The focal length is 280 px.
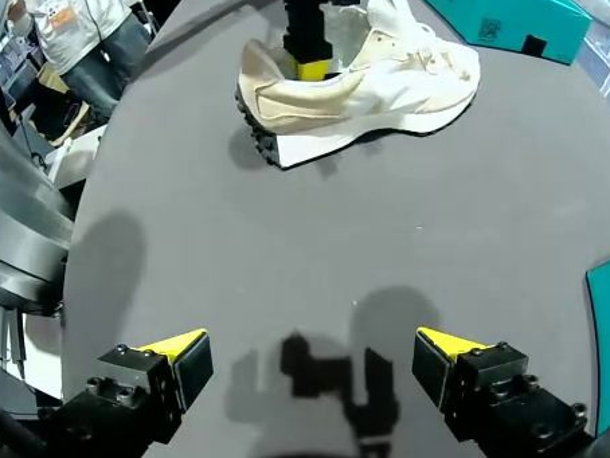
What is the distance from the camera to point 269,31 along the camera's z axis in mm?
408

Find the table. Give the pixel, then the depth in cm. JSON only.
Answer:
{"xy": [313, 359], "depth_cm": 20.8}

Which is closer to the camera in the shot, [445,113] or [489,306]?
[489,306]

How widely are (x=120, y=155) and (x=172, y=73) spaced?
0.176 m

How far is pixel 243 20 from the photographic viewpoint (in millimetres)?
445

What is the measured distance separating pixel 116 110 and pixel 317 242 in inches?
16.71

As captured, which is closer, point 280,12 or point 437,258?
point 437,258

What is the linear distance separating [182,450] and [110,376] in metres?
0.204

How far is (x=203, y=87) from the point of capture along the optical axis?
0.360m

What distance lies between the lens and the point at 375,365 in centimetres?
19.9

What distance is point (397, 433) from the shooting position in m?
0.173

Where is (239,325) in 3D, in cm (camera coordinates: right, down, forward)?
(-5.5, 8.1, 22.6)

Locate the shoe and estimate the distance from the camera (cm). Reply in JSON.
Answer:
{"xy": [387, 85], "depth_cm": 21.9}

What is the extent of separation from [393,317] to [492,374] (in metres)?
0.155

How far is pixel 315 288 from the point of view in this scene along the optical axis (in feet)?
0.759

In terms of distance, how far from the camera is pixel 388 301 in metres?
0.218

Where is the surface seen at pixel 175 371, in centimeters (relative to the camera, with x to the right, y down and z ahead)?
(-4.3, 4.7, 7.9)

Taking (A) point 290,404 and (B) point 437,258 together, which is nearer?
(A) point 290,404

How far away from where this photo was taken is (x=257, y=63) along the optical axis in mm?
196
